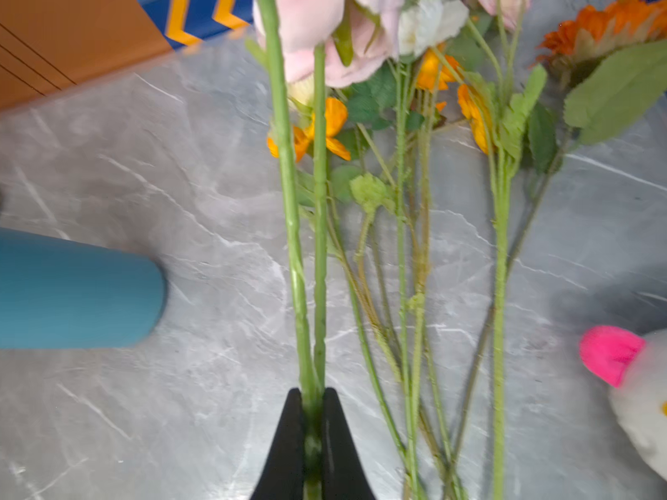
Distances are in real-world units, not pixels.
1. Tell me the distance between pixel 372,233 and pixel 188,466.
0.288 meters.
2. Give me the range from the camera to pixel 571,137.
0.287 meters.
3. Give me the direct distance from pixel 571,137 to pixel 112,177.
0.553 meters.
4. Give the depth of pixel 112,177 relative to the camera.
0.377 meters.
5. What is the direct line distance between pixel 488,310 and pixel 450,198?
0.106 meters.
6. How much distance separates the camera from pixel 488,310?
0.268 meters.
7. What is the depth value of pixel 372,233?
0.296 meters.
